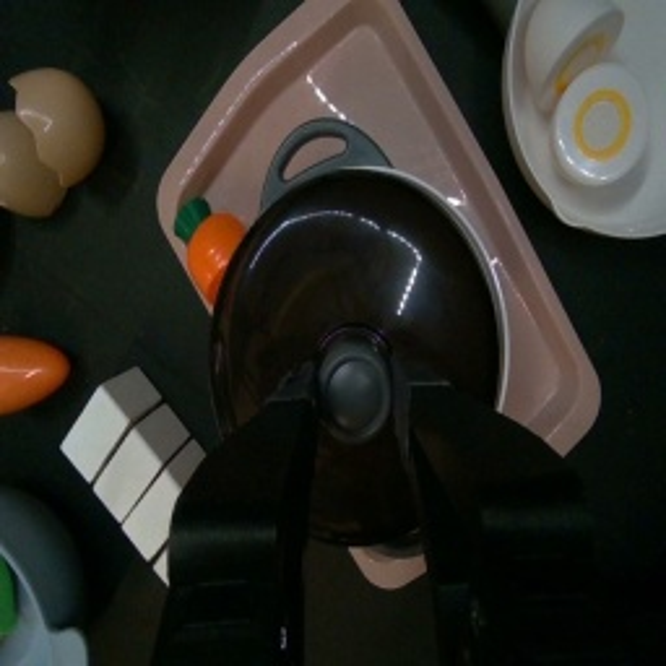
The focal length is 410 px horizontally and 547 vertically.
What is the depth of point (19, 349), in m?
0.239
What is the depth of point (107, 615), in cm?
27.4
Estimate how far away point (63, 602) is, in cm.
22.2
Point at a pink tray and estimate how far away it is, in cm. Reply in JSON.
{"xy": [362, 63], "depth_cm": 22.2}
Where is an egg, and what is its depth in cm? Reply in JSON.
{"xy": [66, 120], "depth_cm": 21.7}
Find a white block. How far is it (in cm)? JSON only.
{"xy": [126, 399], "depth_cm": 22.7}
